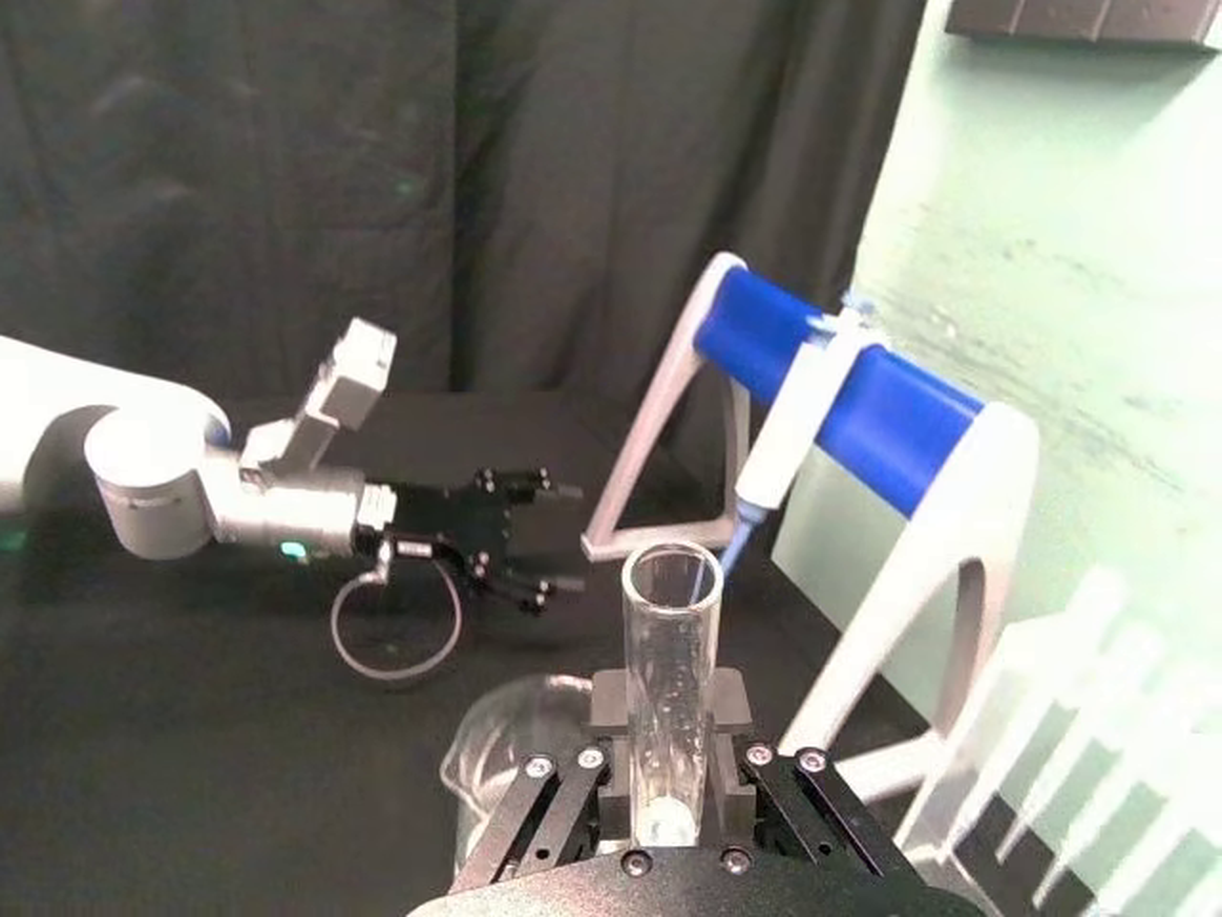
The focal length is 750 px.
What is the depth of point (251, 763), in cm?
44.2
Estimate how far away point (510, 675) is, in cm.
53.4
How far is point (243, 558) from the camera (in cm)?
59.8
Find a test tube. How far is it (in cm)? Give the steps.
Position in the image: (673, 581)
Edges: (629, 694), (711, 694)
Size in the image = 711 − 629 = 82 px
Actual size ≈ 1.5 cm
Distance = focal length × actual size / size in the image = 750 × 1.5 / 82 = 13.7 cm
